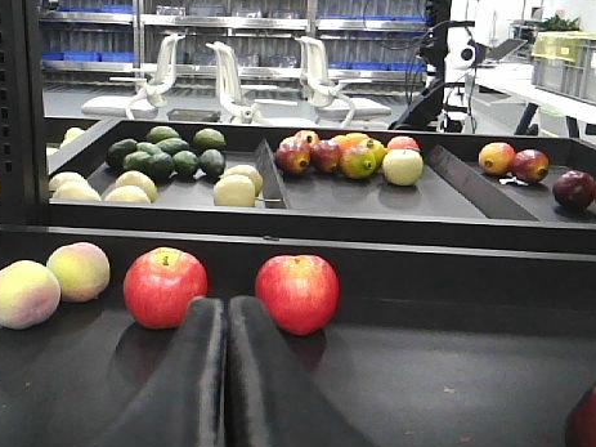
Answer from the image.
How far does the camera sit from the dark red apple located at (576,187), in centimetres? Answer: About 118.5 cm.
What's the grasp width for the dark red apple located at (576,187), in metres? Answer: About 0.074 m.
